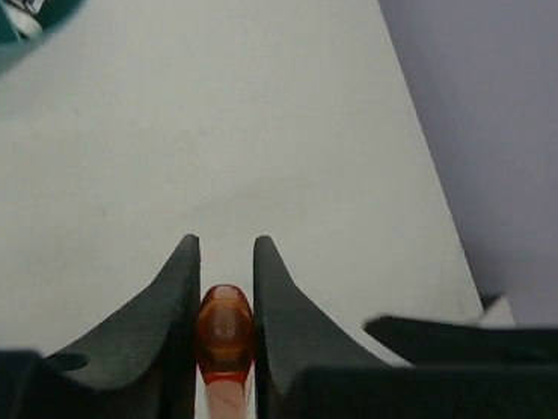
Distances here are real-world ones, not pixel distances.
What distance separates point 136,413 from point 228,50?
454mm

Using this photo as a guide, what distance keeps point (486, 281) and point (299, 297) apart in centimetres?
71.6

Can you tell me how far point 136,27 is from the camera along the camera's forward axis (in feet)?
1.37

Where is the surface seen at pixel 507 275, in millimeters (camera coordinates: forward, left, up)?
(751, -286, -82)

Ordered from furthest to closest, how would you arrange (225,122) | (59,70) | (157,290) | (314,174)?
(314,174), (225,122), (59,70), (157,290)

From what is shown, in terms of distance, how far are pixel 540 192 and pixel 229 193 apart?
0.42m

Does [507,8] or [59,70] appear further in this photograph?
[507,8]

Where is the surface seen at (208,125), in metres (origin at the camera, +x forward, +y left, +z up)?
(0.452, 0.055, 0.065)

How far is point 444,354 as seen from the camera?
209 mm

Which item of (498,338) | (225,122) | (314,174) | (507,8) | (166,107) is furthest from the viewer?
(507,8)

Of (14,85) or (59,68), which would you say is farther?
(59,68)

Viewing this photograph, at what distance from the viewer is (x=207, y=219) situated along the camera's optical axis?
1.415ft

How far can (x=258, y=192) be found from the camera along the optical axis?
1.571 feet

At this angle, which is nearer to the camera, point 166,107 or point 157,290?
point 157,290

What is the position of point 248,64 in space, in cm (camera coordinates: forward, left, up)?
(50.3, 2.7, 12.6)

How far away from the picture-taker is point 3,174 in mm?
324

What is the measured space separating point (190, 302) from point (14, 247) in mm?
248

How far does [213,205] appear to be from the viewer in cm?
43.8

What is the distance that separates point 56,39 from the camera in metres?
0.37

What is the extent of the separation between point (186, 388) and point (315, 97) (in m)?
0.49

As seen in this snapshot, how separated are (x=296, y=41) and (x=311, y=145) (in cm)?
10.6

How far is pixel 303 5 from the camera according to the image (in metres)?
0.59

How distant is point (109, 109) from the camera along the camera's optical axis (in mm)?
386
